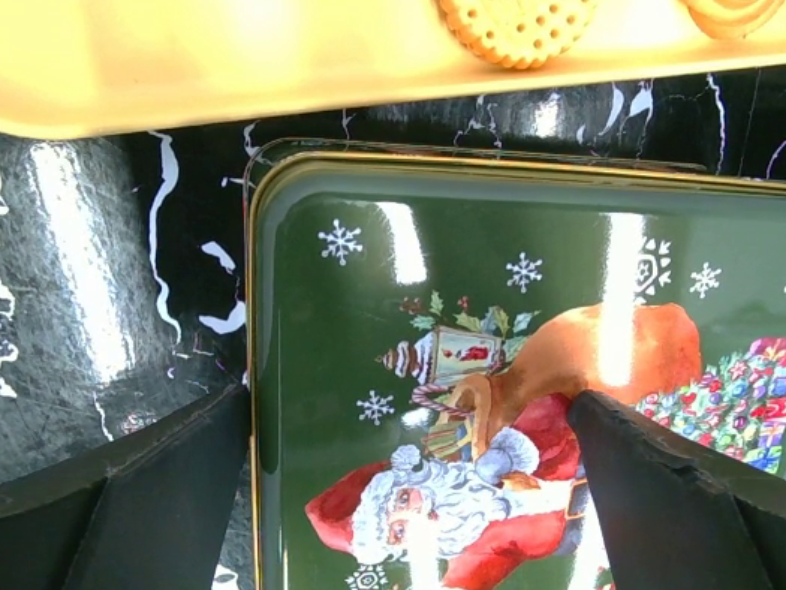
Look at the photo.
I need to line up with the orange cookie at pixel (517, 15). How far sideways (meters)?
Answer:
0.027 m right
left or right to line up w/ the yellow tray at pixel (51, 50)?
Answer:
left
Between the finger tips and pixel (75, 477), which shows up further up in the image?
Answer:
the finger tips
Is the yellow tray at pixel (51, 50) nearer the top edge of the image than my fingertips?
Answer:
yes
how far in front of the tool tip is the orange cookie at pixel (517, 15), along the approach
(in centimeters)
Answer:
8.6 cm
